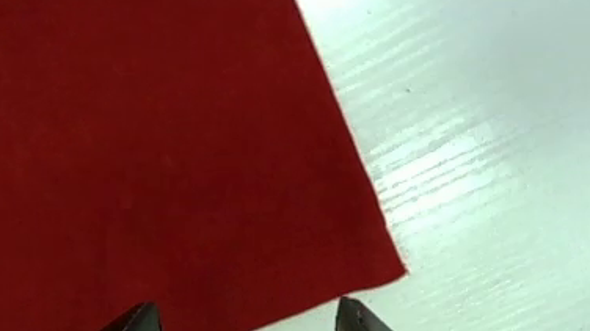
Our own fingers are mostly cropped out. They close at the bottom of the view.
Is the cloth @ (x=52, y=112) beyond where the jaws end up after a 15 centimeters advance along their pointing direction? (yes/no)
No.
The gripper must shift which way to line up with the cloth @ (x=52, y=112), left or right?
Left.
